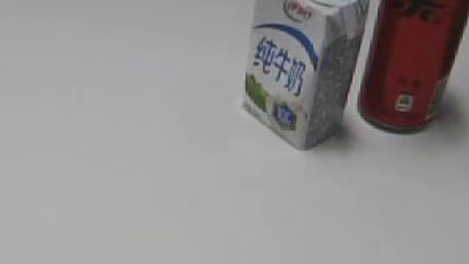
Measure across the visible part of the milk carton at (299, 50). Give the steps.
True span: about 6.7 cm
Edges: (250, 41), (355, 62)
Span in the image = sqrt((355 - 250)^2 + (62 - 41)^2) = 107 px
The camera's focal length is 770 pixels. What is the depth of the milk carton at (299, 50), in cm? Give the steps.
Depth = focal length * true span / span in the image = 770 * 6.7 / 107 = 48.2 cm
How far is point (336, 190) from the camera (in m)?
0.486
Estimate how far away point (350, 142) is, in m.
0.520
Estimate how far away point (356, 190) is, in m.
0.486
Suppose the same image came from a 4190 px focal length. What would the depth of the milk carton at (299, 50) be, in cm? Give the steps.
Depth = focal length * true span / span in the image = 4190 * 6.7 / 107 = 262.4 cm
